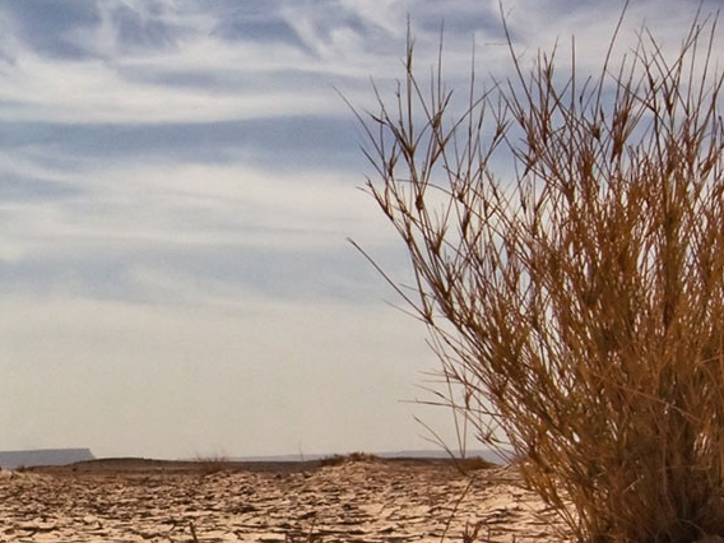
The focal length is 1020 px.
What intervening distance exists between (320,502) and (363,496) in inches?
30.2

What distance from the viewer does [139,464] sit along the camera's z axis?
21.4 metres

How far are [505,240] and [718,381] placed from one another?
2.63ft

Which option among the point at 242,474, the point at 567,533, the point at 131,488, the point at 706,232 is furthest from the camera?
the point at 242,474

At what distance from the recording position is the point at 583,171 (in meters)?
3.49

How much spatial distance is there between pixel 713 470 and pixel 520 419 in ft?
2.03

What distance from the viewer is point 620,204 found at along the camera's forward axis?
3.38m

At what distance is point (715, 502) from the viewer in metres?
3.39

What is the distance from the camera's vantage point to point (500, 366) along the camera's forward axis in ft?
11.7

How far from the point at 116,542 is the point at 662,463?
3.32 meters

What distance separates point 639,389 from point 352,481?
8358mm

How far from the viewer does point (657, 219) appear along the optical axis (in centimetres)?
334

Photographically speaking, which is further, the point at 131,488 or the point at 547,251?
the point at 131,488

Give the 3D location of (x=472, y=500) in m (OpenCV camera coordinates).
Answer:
(0.81, 1.72, 7.73)

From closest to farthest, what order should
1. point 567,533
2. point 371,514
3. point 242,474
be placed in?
1. point 567,533
2. point 371,514
3. point 242,474

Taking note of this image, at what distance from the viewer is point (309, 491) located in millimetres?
9618

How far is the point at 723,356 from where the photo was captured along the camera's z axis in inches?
123

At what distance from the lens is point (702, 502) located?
3.42 m

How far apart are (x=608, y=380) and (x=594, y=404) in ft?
0.52

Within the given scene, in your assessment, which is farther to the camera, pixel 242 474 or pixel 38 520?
pixel 242 474

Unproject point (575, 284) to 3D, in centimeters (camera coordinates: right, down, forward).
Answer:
(67, 5, 341)

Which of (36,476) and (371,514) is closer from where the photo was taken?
(371,514)

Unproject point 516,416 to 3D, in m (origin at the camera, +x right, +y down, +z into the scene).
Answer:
(0.53, 0.50, 3.61)
